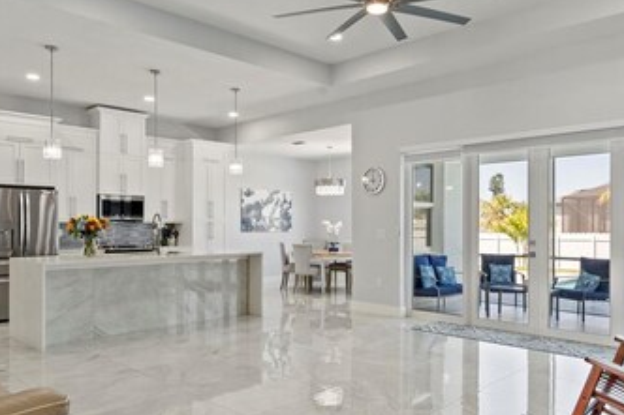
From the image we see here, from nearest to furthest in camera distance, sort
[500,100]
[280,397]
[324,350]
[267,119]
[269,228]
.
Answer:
[280,397], [324,350], [500,100], [267,119], [269,228]

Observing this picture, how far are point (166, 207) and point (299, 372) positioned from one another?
553cm

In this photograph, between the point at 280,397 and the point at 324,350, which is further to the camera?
the point at 324,350

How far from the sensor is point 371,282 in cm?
735

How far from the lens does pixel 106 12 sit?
4934mm

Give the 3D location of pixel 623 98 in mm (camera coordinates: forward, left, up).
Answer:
(5144, -3005, 1046)

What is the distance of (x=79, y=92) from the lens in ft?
24.5

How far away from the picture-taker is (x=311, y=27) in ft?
18.6

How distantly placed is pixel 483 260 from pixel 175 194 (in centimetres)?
538

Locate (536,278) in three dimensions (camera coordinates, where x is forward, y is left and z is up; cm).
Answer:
(589, -250, -80)

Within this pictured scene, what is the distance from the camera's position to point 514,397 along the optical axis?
3.71 metres

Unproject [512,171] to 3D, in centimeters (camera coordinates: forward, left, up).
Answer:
(621, -233, 41)

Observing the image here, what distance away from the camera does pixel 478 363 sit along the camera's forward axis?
462 centimetres

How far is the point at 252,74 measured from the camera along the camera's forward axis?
258 inches

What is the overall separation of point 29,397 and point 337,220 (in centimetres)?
1057

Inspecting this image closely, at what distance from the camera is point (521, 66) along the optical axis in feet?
19.2

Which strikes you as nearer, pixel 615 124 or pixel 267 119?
pixel 615 124

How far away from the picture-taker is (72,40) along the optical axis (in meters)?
5.40

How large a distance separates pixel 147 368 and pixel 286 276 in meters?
5.42

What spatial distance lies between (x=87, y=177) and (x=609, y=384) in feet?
23.4

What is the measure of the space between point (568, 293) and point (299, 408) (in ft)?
11.9

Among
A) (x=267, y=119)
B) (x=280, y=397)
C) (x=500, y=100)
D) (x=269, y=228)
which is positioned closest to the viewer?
(x=280, y=397)
